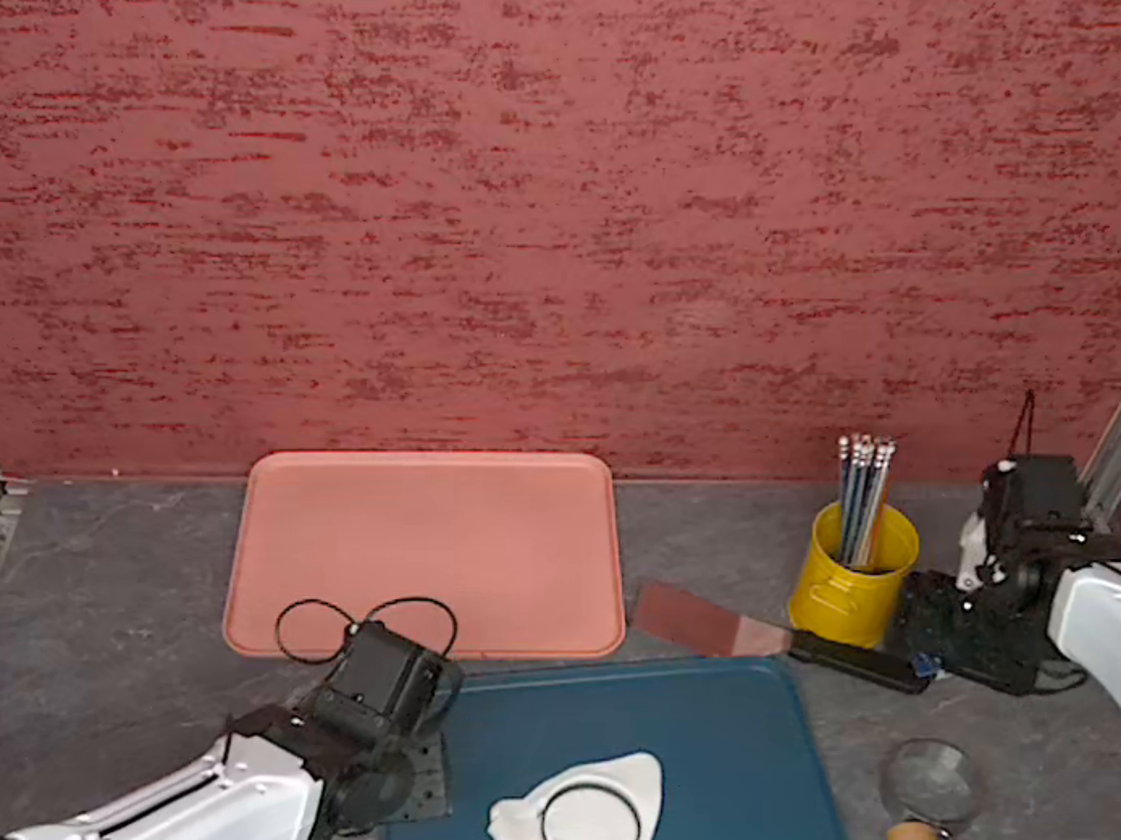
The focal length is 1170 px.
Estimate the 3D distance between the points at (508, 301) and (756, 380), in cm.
26.8
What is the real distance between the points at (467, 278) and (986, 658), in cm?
55.3
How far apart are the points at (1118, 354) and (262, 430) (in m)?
0.86
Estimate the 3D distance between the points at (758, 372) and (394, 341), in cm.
36.0
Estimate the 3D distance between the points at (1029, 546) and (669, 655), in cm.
41.2
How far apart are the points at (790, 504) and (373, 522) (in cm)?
43.4
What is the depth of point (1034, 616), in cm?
72.9
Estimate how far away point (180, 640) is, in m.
1.11
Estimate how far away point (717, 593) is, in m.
1.15
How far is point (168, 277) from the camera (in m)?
1.06
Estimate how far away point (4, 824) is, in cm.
98.1
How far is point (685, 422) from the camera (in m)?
1.21
